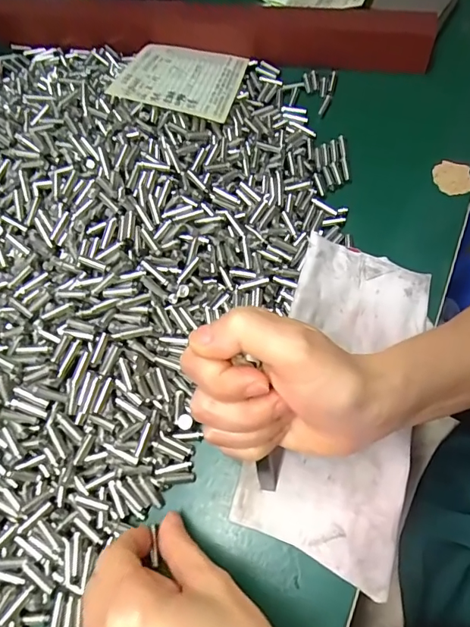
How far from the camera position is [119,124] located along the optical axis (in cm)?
32.5

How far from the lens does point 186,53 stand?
0.382 m

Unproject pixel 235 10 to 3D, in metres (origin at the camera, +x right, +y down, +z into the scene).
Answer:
(0.000, -0.251, 0.368)

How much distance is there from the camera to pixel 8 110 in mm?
340

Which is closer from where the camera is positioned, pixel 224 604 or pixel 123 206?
pixel 224 604

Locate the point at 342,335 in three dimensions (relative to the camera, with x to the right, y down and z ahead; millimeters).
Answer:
(69, 14, 290)

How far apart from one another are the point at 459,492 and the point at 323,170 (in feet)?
0.897

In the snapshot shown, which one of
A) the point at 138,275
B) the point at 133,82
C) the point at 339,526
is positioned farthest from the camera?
the point at 133,82

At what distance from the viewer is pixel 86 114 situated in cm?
32.9

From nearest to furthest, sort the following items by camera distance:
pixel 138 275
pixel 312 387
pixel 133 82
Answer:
pixel 312 387
pixel 138 275
pixel 133 82

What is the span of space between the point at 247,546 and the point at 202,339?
0.443 ft

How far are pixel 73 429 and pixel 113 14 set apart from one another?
0.349 metres

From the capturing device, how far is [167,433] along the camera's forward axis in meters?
0.276

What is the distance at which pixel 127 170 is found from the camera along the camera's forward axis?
1.017 ft

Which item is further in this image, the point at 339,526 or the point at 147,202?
the point at 147,202

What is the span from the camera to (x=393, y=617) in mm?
375

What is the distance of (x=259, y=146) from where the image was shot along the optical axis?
0.331 m

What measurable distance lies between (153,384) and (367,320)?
14.0 cm

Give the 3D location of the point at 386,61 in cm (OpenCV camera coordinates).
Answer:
(12.3, -20.6, 35.8)

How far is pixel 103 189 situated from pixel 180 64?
0.144m

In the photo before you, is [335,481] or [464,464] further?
[464,464]

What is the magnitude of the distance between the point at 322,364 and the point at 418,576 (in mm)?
272

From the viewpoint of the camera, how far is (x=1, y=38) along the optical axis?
0.423 m
